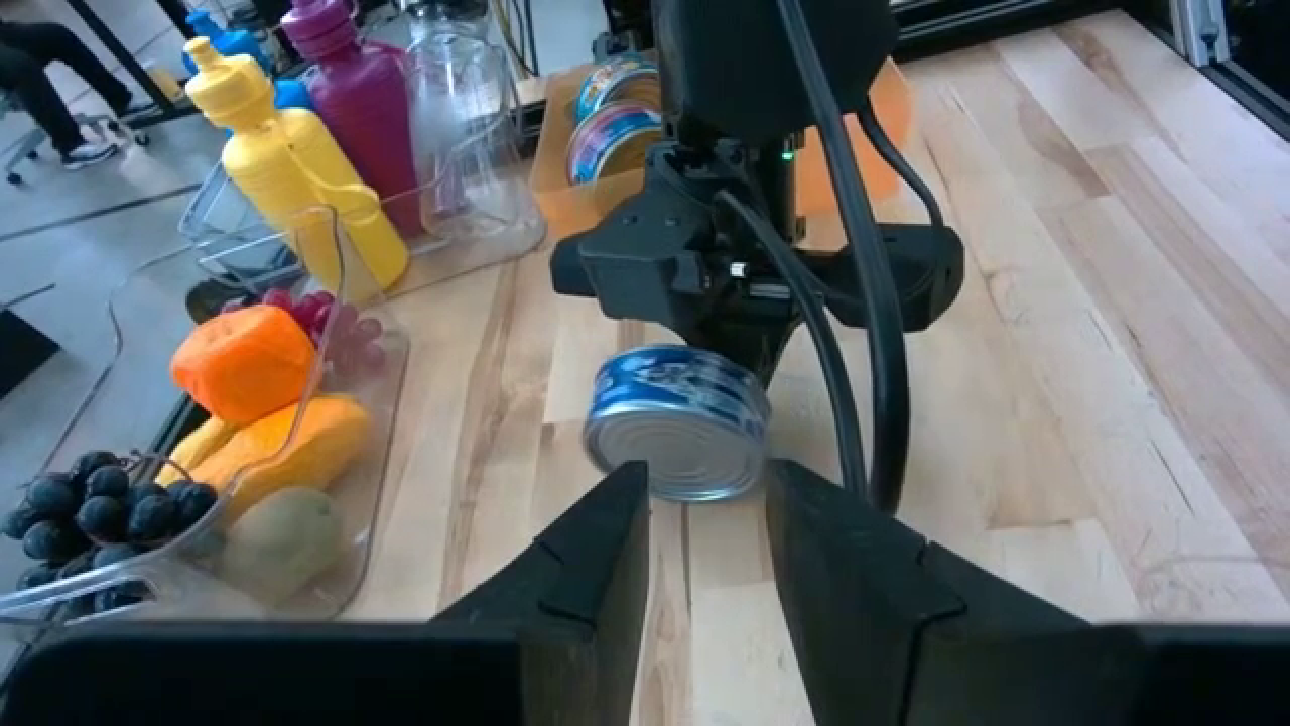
Give your best guess for how wide the flat blue-labelled tin can is. (in cm) Answer in a sentence.
Answer: I'd put it at 8 cm.
distance camera the flat blue-labelled tin can
(in cm) Tell me briefly.
Answer: Somewhere near 27 cm.
